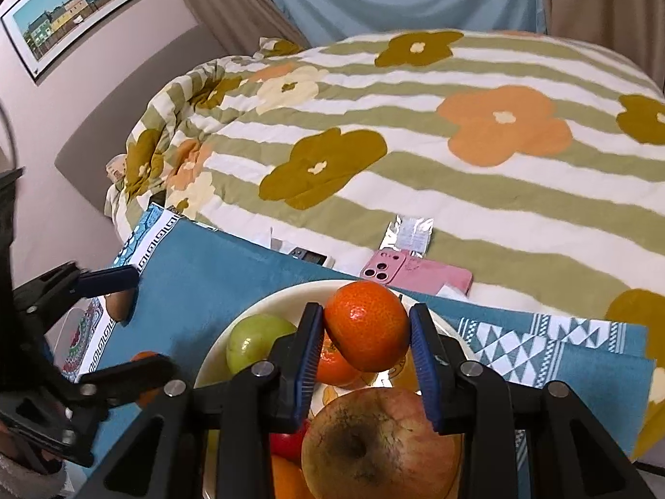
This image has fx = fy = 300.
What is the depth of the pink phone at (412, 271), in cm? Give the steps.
Real span ≈ 15.2 cm
Edge pixels: (368, 261), (470, 286)
Span in the image = √((470 - 368)² + (286 - 261)²) = 105 px
Distance from the camera = focal length × real span / span in the image = 300 × 15.2 / 105 = 43.4 cm
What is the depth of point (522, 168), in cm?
45.5
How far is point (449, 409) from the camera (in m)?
0.066
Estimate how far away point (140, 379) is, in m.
0.097
